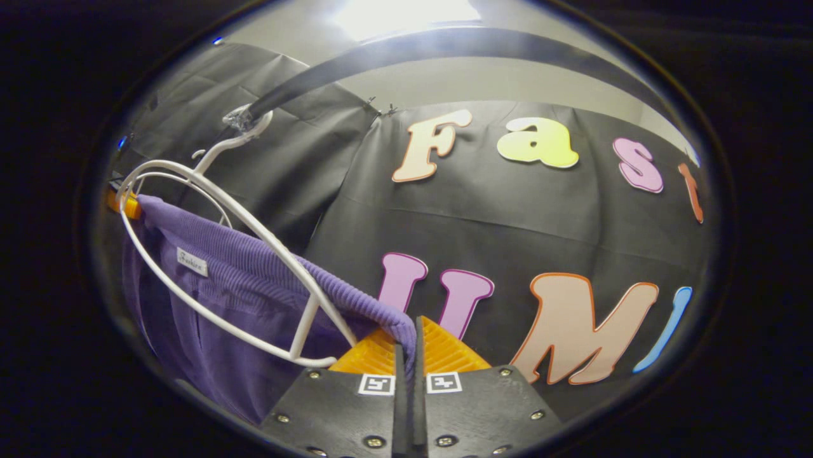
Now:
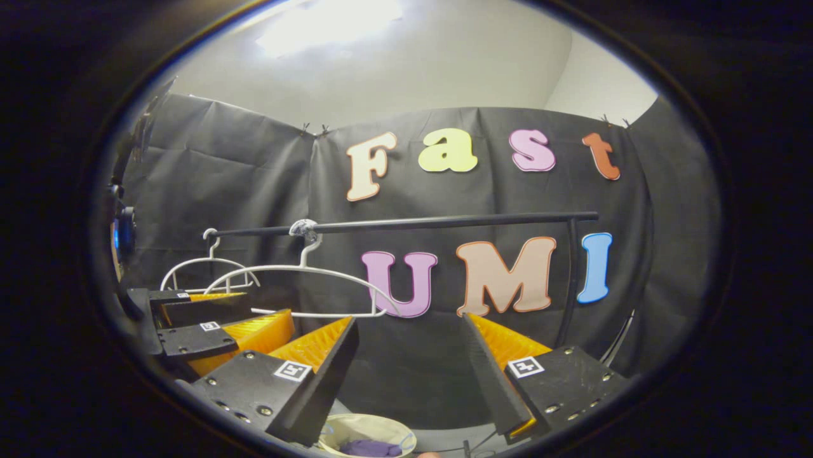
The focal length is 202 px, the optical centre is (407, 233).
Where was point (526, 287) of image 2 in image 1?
[601, 354]
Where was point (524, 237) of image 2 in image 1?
[629, 280]
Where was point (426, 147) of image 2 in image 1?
[509, 133]
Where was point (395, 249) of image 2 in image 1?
[434, 259]
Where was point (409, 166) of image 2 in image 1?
[483, 150]
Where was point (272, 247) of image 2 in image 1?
[280, 210]
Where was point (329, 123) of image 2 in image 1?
[398, 104]
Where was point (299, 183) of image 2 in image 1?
[343, 152]
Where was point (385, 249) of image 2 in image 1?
[420, 254]
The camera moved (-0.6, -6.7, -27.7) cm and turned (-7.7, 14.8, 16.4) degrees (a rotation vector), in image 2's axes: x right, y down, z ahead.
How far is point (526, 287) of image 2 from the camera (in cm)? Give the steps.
Match in image 1: (601, 354)
Lens distortion: too large to triangulate
Depth by eye ≈ 57.3 cm
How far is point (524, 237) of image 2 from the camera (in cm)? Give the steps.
Match in image 1: (629, 280)
Lens distortion: too large to triangulate
Depth by eye ≈ 60.0 cm
